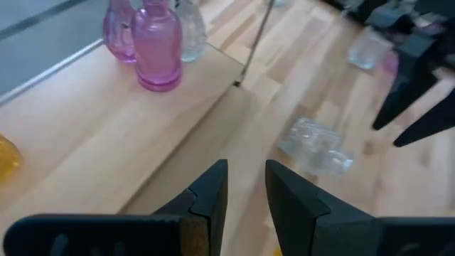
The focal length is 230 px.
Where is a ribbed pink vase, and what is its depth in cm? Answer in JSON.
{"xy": [155, 25], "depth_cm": 25.7}
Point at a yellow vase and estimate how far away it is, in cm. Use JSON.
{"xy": [10, 153], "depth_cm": 24.4}
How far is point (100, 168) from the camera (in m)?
0.263
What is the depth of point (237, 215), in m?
0.312
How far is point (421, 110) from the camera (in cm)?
49.8
